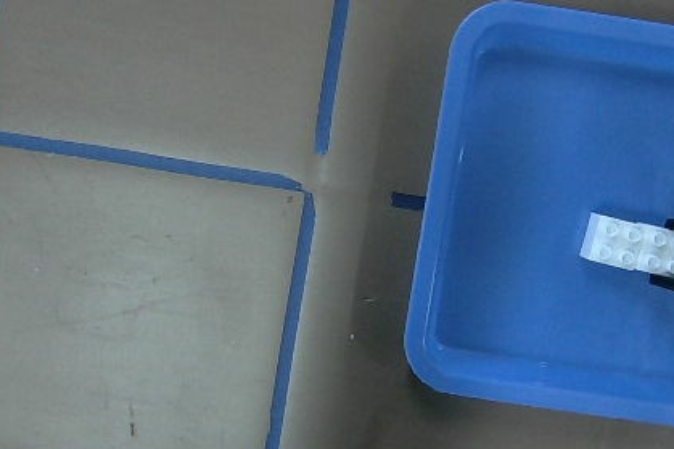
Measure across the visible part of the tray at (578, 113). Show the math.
Actual size ≈ 26.5 cm
Edges: (614, 417), (671, 26)
Apparent size = sqrt((671 - 614)^2 + (417 - 26)^2) = 395 px
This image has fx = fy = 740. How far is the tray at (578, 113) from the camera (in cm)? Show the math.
Distance = focal length * actual size / apparent size = 740 * 26.5 / 395 = 49.6 cm
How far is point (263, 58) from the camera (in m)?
0.519
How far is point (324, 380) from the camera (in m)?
0.537
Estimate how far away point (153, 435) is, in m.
0.541
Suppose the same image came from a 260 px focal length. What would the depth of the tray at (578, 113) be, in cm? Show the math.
Distance = focal length * actual size / apparent size = 260 * 26.5 / 395 = 17.4 cm
